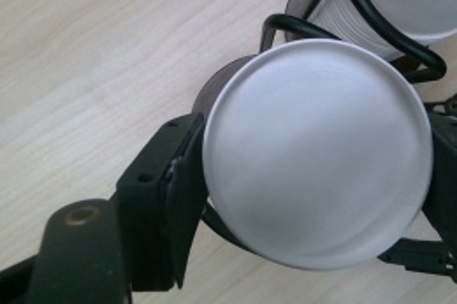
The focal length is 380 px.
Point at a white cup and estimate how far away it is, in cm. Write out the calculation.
Location: (317, 152)
Endpoints: (203, 155), (431, 155)
Size in pixels = 431 - 203 = 228 px
True size ≈ 5.4 cm
Depth = focal length * true size / size in pixels = 380 * 5.4 / 228 = 9.0 cm
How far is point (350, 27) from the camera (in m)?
0.19
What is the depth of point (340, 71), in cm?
9.1
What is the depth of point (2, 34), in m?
0.26
